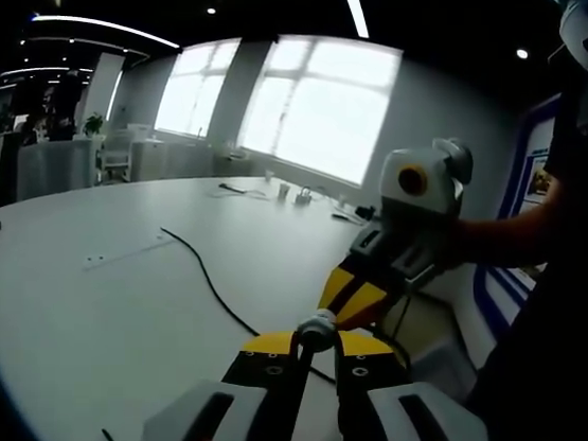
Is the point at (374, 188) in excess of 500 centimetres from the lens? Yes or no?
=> No.
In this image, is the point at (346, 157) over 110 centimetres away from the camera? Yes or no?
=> Yes.
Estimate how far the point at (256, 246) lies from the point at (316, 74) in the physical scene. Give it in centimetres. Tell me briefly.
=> Somewhere around 253 centimetres.
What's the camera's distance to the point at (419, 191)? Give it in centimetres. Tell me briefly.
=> Approximately 17 centimetres.
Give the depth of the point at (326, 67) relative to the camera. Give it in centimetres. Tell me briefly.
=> The point at (326, 67) sits about 228 centimetres away.
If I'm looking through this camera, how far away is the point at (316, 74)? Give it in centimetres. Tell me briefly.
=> Depth: 235 centimetres.
